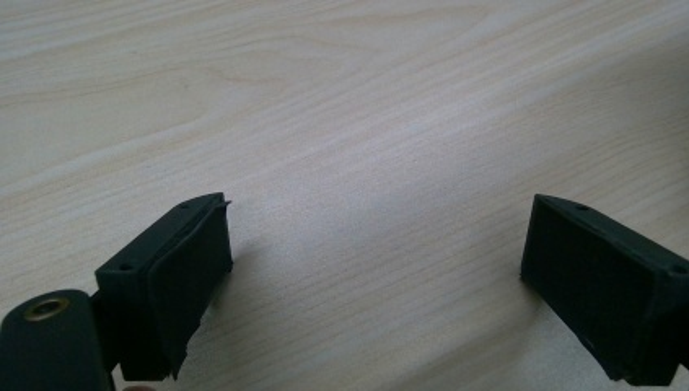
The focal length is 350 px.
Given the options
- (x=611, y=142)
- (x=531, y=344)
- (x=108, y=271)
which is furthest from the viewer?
(x=611, y=142)

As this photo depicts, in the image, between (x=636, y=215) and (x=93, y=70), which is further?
(x=93, y=70)

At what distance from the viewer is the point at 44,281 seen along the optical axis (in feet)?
0.330

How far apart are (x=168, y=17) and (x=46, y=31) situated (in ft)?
0.165

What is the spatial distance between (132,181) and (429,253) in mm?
97

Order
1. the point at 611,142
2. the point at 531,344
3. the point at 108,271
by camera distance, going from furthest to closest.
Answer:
the point at 611,142, the point at 531,344, the point at 108,271

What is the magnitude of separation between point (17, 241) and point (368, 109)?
11.9cm

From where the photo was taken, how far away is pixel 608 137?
4.78 inches

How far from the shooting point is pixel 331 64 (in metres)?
0.138

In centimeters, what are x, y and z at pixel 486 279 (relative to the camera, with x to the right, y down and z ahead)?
(4.0, 2.4, 10.0)

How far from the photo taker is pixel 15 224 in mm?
109

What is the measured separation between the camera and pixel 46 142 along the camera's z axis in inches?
4.83

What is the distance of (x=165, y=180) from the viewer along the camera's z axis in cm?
11.5

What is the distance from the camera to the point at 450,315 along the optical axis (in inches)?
3.77

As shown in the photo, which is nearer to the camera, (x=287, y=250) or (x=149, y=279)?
(x=149, y=279)

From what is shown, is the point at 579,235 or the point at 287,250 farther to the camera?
the point at 287,250

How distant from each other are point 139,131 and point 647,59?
195mm

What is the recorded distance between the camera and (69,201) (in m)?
0.112

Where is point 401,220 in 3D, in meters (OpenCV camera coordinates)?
(0.017, 0.008, 0.108)

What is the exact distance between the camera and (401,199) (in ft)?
0.365

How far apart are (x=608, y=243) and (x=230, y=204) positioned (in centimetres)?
9.7

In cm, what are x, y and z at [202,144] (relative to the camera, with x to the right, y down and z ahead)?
(-4.9, -1.8, 12.2)

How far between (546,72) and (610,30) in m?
0.040
